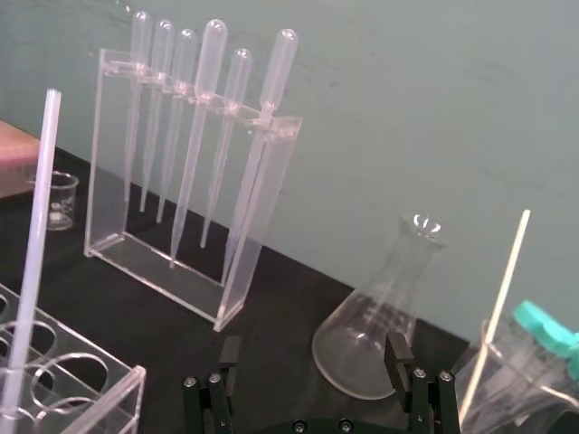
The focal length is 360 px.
Query: Depth ordering question: pixel 213,247 in front of pixel 198,335 relative to the camera? Answer yes or no.
Result: No.
Query: Can you tell if pixel 401,146 is closer to the camera than pixel 218,263? Answer yes or no.
Result: No.
Query: Would pixel 516,33 be more than 1 m from the camera in this shot? Answer yes or no.
Result: No.
Query: Check whether the distance from the camera to pixel 411,89 exceeds 1.2 m. Answer yes or no.
Result: No.
